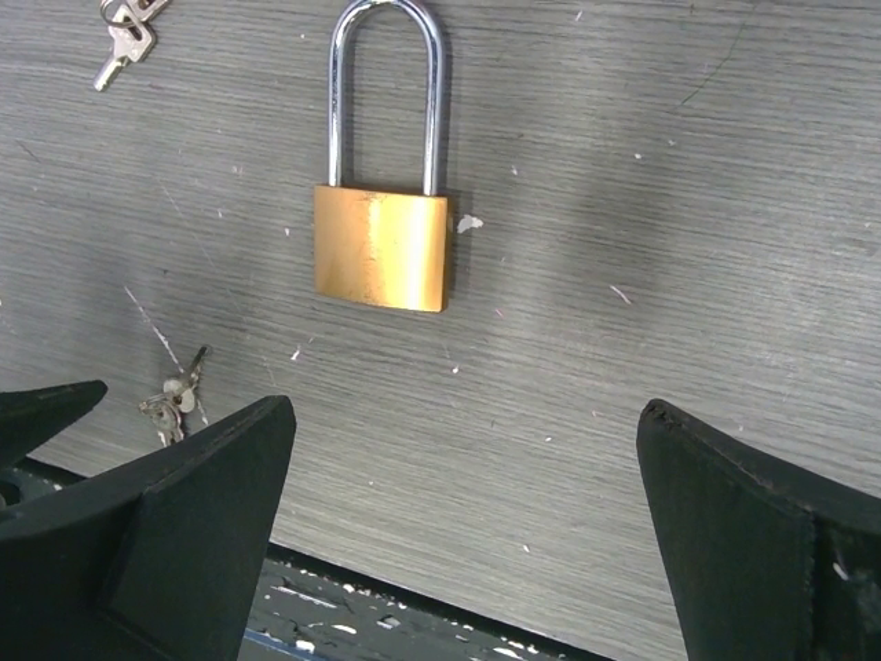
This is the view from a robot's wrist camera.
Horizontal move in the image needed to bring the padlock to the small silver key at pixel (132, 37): left.
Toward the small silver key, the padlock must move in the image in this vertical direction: up.
